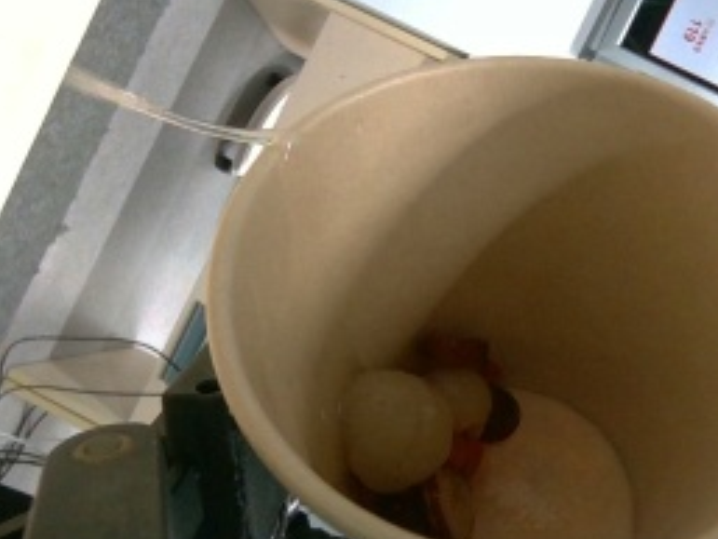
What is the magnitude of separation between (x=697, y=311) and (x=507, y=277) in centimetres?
4.8

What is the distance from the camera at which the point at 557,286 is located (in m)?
0.129

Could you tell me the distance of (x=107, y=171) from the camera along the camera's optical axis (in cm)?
156.4

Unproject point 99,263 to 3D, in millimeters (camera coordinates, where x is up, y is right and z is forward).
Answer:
(13, -675, 1713)

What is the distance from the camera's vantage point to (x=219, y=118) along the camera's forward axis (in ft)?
6.219

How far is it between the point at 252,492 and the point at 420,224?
5.7 centimetres

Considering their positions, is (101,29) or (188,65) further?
(188,65)

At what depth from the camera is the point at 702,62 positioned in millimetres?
1340

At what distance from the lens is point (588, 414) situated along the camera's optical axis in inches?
5.65

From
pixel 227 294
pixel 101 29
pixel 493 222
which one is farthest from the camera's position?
pixel 101 29

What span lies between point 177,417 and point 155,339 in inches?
87.93

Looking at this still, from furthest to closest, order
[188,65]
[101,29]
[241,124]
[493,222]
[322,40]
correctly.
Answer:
1. [241,124]
2. [188,65]
3. [322,40]
4. [101,29]
5. [493,222]

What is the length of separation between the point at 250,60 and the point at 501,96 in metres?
1.929

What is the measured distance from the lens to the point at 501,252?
128mm

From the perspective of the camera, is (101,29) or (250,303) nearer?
(250,303)

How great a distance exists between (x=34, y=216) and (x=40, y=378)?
1.464 ft

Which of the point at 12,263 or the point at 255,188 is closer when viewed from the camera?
the point at 255,188

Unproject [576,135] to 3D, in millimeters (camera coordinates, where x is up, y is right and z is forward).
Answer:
(22, 36, 96)

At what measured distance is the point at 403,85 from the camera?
0.300 feet

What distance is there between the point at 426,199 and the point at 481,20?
1.436 metres

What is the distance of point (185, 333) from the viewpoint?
1492 mm

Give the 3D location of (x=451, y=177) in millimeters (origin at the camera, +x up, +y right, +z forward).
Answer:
(16, 17, 107)

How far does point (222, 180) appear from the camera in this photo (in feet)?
6.883
